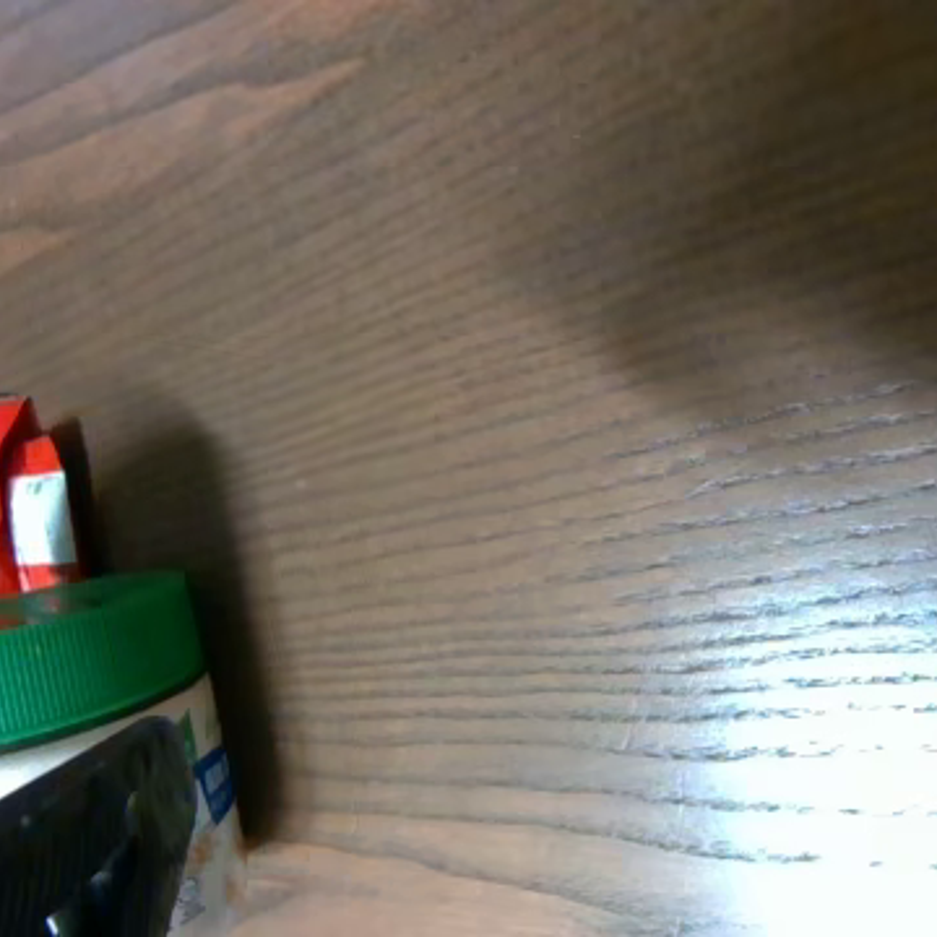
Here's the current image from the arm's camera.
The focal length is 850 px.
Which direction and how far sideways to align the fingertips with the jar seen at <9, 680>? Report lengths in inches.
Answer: left: 4.6in
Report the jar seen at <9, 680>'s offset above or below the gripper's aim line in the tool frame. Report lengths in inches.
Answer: down: 1.5in
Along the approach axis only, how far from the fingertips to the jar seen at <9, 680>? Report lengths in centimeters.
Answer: approx. 6.1cm
